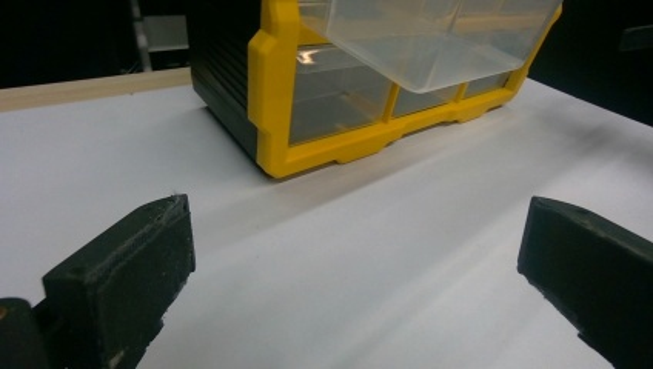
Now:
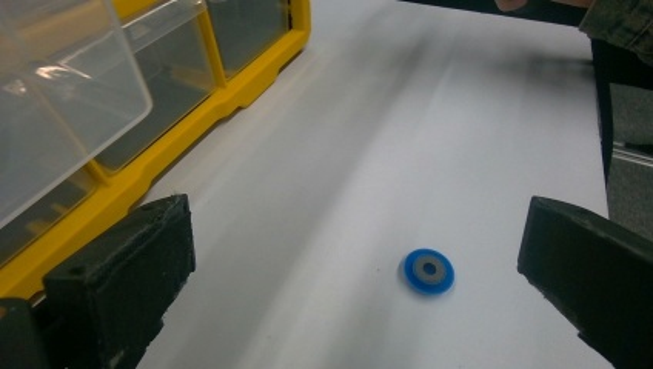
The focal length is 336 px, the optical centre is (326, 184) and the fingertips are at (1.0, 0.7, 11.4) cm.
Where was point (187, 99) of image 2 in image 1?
[430, 99]
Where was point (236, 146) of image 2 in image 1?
[452, 142]
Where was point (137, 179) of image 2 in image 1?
[402, 127]
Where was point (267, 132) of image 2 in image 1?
[475, 143]
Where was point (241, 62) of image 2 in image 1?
[472, 91]
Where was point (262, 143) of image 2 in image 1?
[471, 147]
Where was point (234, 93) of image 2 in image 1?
[462, 108]
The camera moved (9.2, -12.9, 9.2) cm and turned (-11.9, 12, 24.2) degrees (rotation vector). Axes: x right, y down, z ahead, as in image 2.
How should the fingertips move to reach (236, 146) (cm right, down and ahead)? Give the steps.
In image 1: (452, 142)
Lens distortion: small
Without the rotation = (452, 142) rotated by (11.9, -12, -24.2) degrees = (341, 39)
Disparity in y = 39 − 146 = -107 px
Pixels from centre = 39 − 184 = -145 px
Depth = (focal length × move down − pixels from centre × move ahead) / disparity = (336 × (-12.9) − (-145) × 9.2) / (-107) = (-4334.4 − (-1334)) / (-107) = -3000.4 / (-107) = 28.0 cm
Right of the camera = (x − centre x) × depth / focal length = (236 − 326) × 28.0 / 336 = -7.5 cm
Down from the camera = (y − centre y) × depth / focal length = (146 − 184) × 28.0 / 336 = -3.2 cm
Offset = (right, down, depth) − fingertips = (-7.5, -3.2, 28.0) − (1.0, 0.7, 11.4) = (-8.5, -3.9, 16.6) cm
If I closed now, would that point be between the fingertips? no
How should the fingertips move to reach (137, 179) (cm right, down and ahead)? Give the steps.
In image 1: (402, 127)
Lens distortion: small
Without the rotation = (402, 127) rotated by (11.9, -12, -24.2) degrees = (288, 42)
Disparity in x = 288 − 137 = 151 px
Pixels from centre = 288 − 326 = -38 px
Depth = (focal length × move right − pixels from centre × move ahead) / disparity = (336 × 9.2 − (-38) × 9.2) / 151 = (3091.2 − (-349.6)) / 151 = 3440.8 / 151 = 22.8 cm
Right of the camera = (x − centre x) × depth / focal length = (137 − 326) × 22.8 / 336 = -12.8 cm
Down from the camera = (y − centre y) × depth / focal length = (179 − 184) × 22.8 / 336 = -0.3 cm
Offset = (right, down, depth) − fingertips = (-12.8, -0.3, 22.8) − (1.0, 0.7, 11.4) = (-13.8, -1.0, 11.4) cm
If I closed now, would that point be between the fingertips? no
